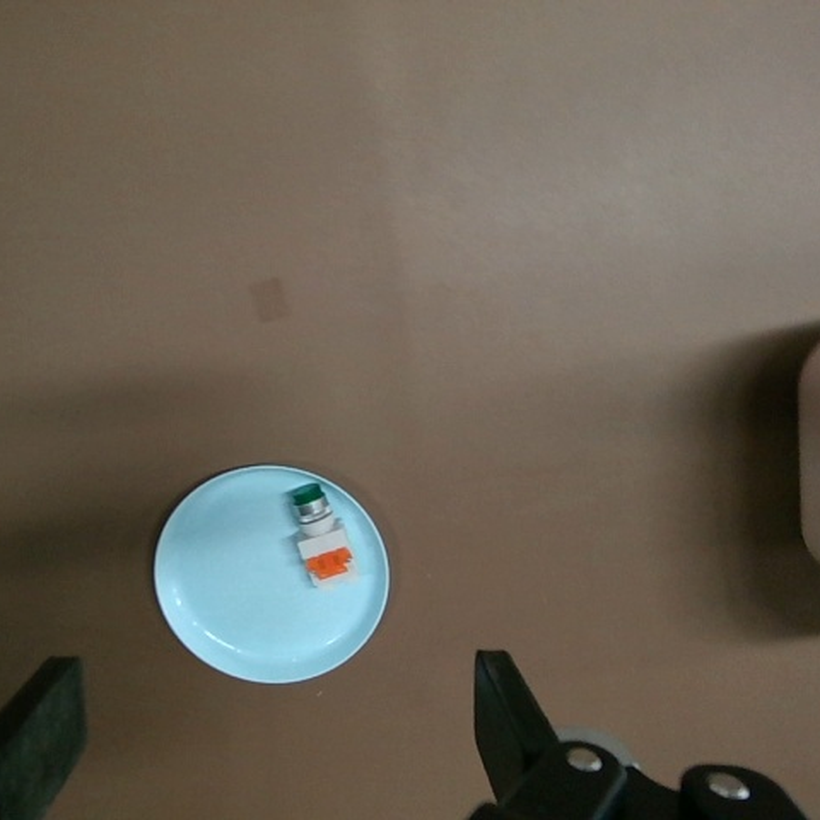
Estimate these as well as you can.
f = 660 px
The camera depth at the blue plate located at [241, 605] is 53.8 cm.
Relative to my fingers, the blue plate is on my left.
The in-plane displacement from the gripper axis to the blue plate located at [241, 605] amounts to 5.8 cm to the left and 12.3 cm down.
